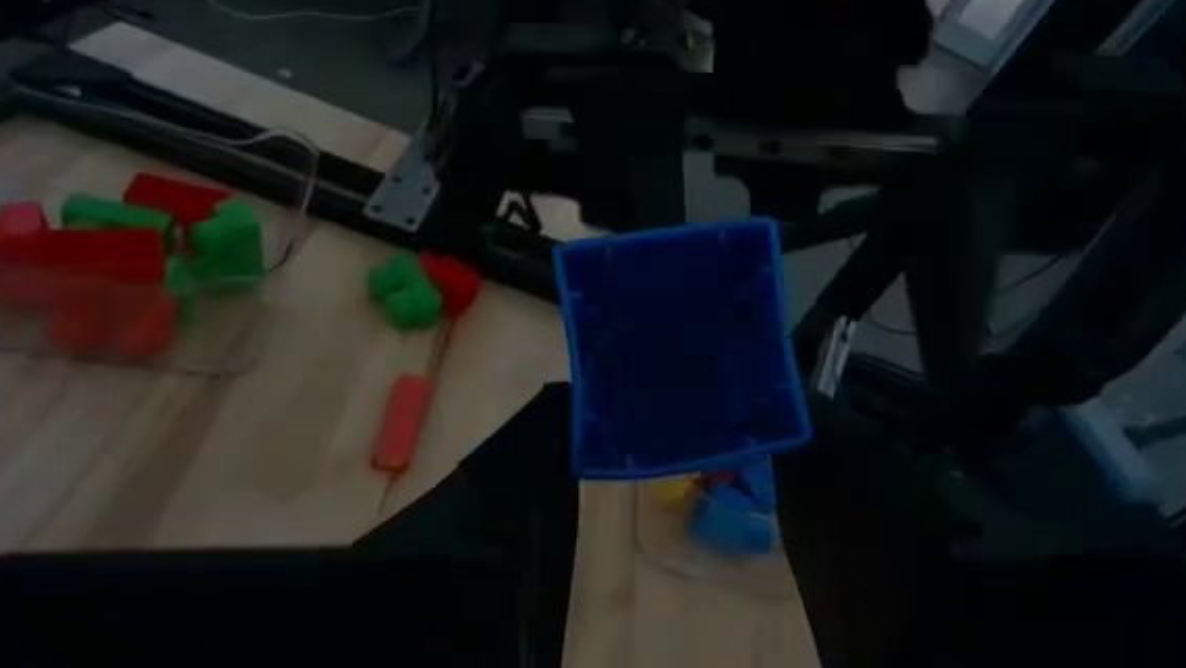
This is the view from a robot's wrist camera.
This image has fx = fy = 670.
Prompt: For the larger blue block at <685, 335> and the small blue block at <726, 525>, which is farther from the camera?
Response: The small blue block

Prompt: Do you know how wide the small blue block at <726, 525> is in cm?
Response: Approx. 4.5 centimetres

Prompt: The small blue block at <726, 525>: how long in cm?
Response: Approx. 6.4 centimetres

